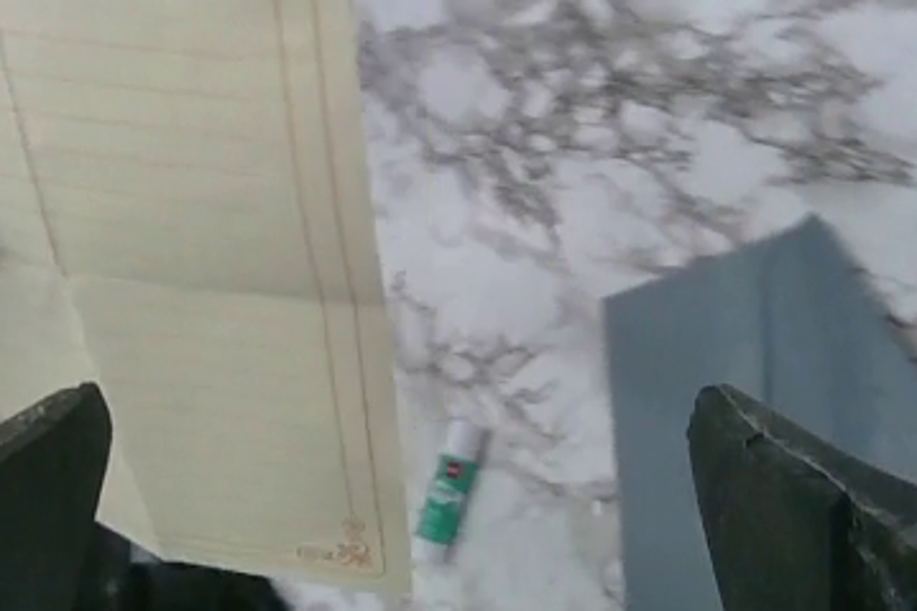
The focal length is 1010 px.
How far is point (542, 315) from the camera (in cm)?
56.9
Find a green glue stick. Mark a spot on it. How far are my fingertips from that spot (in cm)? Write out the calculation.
Where the fingertips would meet: at (395, 404), depth ~ 14.9 cm
Green glue stick: at (463, 446), depth ~ 56.5 cm
Forward = object depth - fingertip depth = 56.5 - 14.9 = 41.6 cm
Right of the fingertips ~ 2.2 cm
Down from the fingertips ~ 7.8 cm
Total distance = sqrt(forward**2 + right**2 + down**2) = sqrt(41.6**2 + 2.2**2 + 7.8**2) = 42.4 cm
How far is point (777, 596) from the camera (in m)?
0.111
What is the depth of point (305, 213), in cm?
19.4
